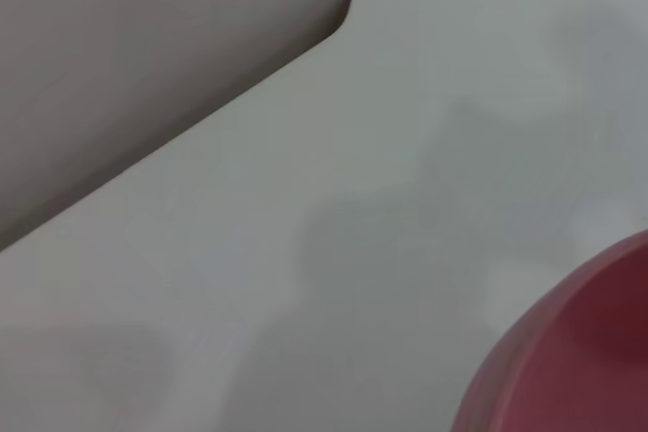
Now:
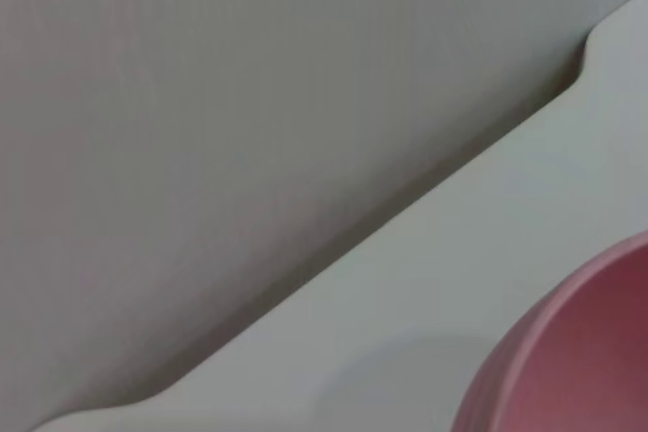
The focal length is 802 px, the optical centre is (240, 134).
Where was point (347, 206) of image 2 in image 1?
[89, 148]
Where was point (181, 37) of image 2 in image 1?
out of view
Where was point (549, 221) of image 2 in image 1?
[290, 171]
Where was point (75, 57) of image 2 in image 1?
out of view
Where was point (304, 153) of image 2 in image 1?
[25, 91]
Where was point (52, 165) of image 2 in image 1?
out of view
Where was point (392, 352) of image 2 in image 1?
[111, 306]
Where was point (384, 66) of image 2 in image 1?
[120, 0]
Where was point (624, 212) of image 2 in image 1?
[362, 164]
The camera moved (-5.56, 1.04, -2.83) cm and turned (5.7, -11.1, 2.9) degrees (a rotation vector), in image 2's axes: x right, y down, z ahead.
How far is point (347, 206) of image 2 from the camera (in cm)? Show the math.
In image 1: (89, 148)
Lens distortion: small
With the camera's turn undone = (89, 148) rotated by (-5.7, 11.1, -2.9) degrees = (249, 231)
Shift in x = 249 - 347 = -98 px
Pixels from centre = 249 - 240 = 9 px
Depth = (focal length * move right - pixels from centre * move ahead) / shift = (802 * (-5.56) - 9 * (-2.83)) / (-98) = (-4459.12 - (-25.47)) / (-98) = -4433.65 / (-98) = 45.2 cm
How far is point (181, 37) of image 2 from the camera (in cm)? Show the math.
In image 1: out of view, so can't triangulate
Depth: about 29.6 cm
